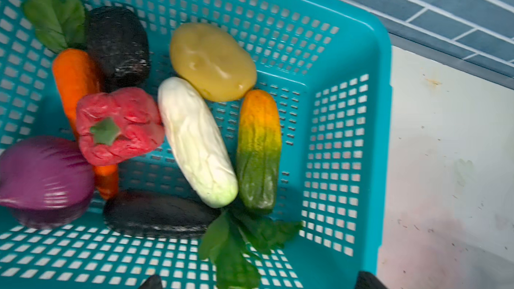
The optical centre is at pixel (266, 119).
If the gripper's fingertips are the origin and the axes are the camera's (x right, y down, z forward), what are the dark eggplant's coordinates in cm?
(-9.6, 1.3, 13.8)
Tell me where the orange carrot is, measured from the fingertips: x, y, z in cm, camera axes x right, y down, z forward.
(-17.3, -10.5, 13.6)
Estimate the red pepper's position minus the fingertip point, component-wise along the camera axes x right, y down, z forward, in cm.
(-11.2, -6.3, 10.9)
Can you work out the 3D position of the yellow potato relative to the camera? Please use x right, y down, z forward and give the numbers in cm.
(-4.5, -7.3, 23.6)
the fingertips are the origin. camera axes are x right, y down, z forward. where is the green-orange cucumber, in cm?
(-0.2, -4.3, 15.9)
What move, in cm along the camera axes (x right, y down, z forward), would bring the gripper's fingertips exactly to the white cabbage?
(-6.0, -5.1, 14.6)
